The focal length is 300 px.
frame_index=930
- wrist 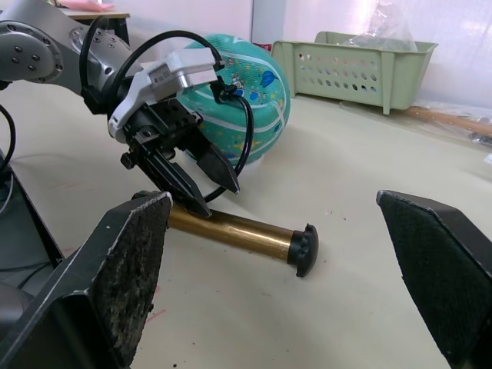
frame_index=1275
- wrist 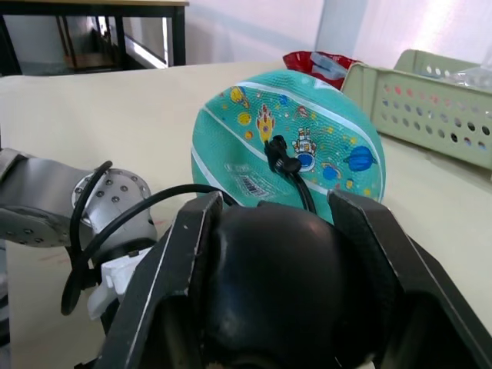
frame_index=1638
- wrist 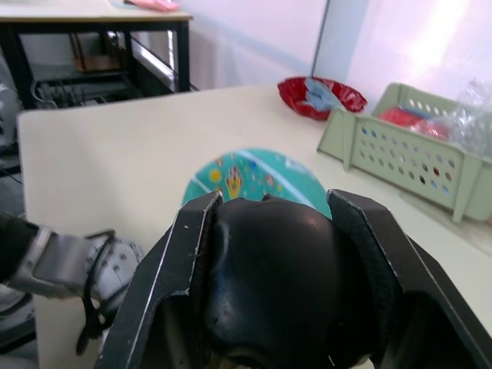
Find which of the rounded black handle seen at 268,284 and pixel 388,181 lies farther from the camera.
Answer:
pixel 388,181
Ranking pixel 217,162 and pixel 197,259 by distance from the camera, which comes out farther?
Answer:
pixel 217,162
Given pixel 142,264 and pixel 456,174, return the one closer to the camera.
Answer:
pixel 142,264
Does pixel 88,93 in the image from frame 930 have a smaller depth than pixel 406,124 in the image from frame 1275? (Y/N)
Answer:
Y
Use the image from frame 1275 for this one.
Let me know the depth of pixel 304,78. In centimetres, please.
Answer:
24.7
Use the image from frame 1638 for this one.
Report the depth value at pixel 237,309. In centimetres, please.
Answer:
6.1
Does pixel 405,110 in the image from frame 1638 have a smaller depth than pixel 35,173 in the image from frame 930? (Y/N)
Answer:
N
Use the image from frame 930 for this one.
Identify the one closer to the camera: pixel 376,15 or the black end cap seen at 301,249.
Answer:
black end cap seen at 301,249
